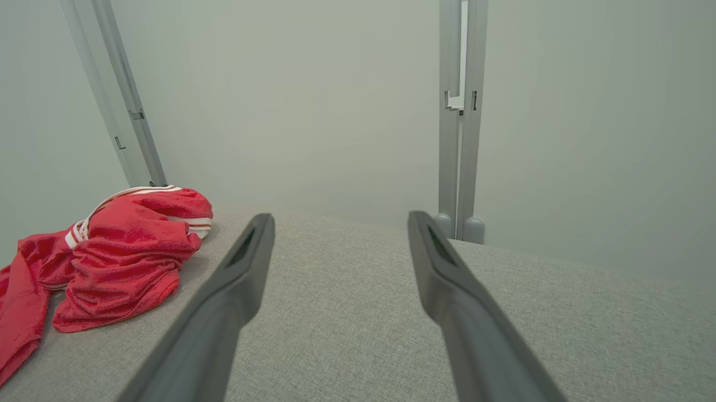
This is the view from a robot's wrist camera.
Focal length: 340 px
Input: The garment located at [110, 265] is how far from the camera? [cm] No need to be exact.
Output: 33cm
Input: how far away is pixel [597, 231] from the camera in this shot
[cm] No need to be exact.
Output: 64cm
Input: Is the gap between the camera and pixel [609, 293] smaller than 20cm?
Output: nope
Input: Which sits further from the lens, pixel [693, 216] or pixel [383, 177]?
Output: pixel [383, 177]
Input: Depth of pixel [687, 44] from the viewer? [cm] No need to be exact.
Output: 49cm
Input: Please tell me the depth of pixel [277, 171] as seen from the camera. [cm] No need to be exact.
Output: 93cm
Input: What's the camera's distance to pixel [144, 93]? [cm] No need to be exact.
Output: 106cm
